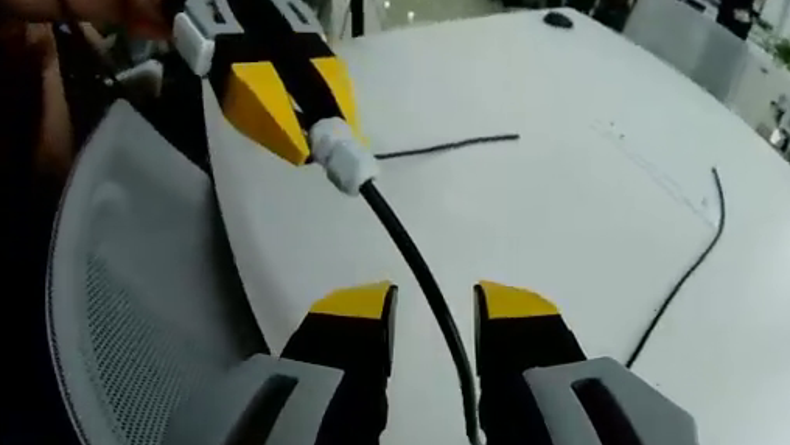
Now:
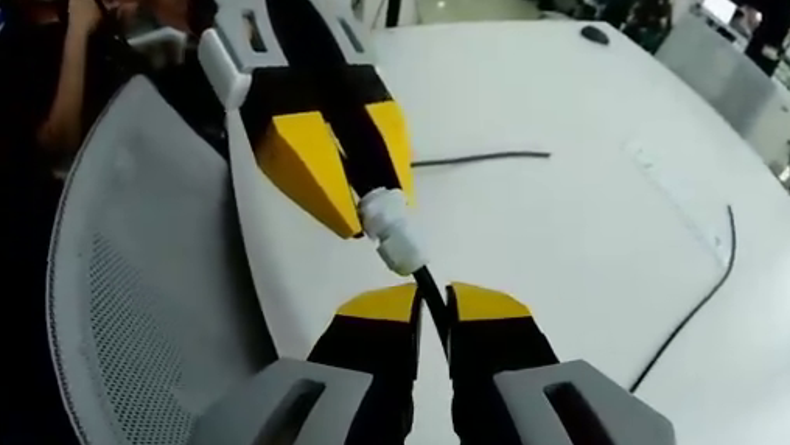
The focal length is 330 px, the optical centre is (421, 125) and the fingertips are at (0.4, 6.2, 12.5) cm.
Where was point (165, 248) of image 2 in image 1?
[157, 256]
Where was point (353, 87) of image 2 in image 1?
[300, 48]
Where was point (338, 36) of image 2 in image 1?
[285, 13]
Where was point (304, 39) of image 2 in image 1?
[256, 14]
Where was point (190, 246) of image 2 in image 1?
[180, 255]
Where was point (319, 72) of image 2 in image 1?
[270, 36]
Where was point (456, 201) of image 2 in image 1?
[431, 187]
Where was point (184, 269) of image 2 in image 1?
[176, 276]
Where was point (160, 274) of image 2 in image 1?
[154, 281]
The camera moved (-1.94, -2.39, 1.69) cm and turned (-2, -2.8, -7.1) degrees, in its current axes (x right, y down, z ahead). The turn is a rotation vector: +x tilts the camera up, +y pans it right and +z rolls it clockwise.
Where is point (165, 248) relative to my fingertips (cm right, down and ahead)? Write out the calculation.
Same point in image 1: (157, 256)
Lens distortion: too large to triangulate
Depth by eye ~ 20.1 cm
Right of the camera ~ -21.6 cm
Down from the camera ~ 10.4 cm
From the fingertips = (right, down, depth) - fingertips = (-21.6, 10.4, 20.1) - (0.4, 6.2, 12.5) = (-22.0, 4.2, 7.6) cm
Between the fingers? no
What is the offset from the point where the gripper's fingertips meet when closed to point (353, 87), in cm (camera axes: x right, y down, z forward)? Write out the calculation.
Same point in image 1: (300, 48)
Lens distortion: too large to triangulate
Depth by eye ~ 13.1 cm
Right of the camera = (x - centre x) * depth / focal length = (353 - 421) * 13.1 / 330 = -2.7 cm
Down from the camera = (y - centre y) * depth / focal length = (87 - 125) * 13.1 / 330 = -1.5 cm
From the fingertips = (right, down, depth) - fingertips = (-2.7, -1.5, 13.1) - (0.4, 6.2, 12.5) = (-3.1, -7.7, 0.6) cm
Between the fingers? no
